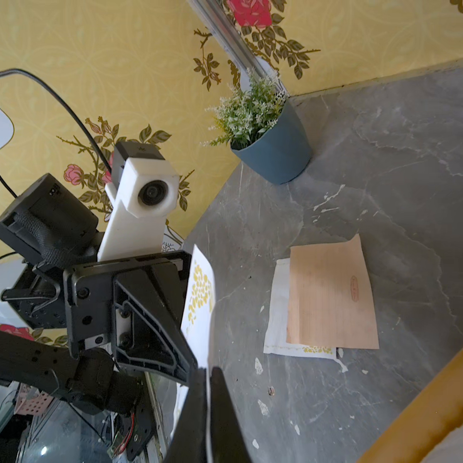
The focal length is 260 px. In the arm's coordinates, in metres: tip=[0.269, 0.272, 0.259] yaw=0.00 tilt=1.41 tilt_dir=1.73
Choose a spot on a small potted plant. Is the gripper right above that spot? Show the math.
Small potted plant: pixel (257, 121)
Going straight down, the gripper lands: below the image
Offset right in the image: about 0.032 m
Offset up in the image: about 0.418 m
Image right, in the arm's axes = (cos(yaw), sin(yaw)) = (cos(0.00), sin(0.00)) = (1.000, 0.000)
Image up, in the arm's axes = (-sin(yaw), cos(yaw)) = (0.000, 1.000)
Move = offset right * image right + offset up * image up = 0.032 * (1.000, 0.000) + 0.418 * (0.000, 1.000) = (0.032, 0.418) m
New position = tip + move = (0.269, 0.272) + (0.032, 0.418) = (0.301, 0.690) m
Length of the move = sqrt(0.032^2 + 0.418^2) = 0.419 m
Lined up (within 0.02 m)? 0.419 >= 0.02, so no
